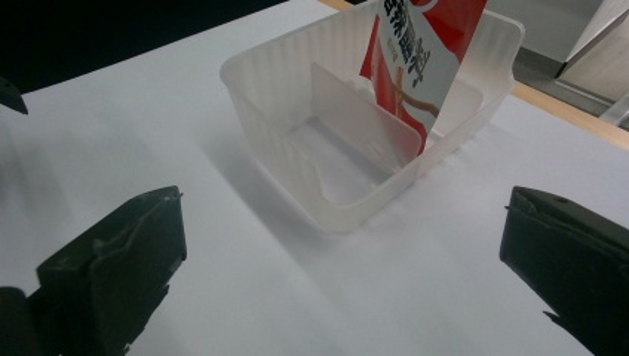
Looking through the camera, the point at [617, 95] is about 1.388 meters away.
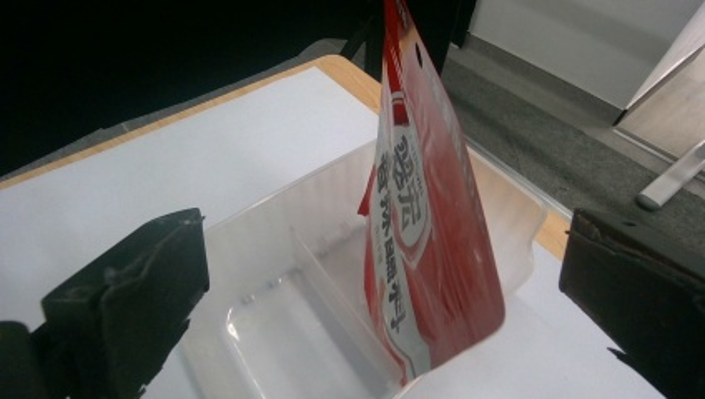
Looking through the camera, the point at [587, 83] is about 1.466 meters away.
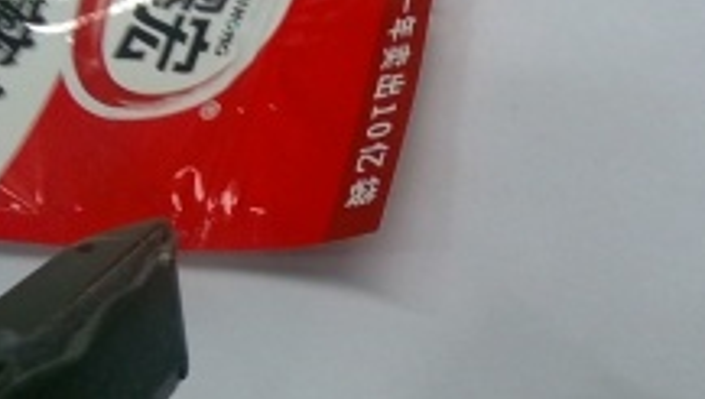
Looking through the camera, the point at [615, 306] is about 0.142 meters away.
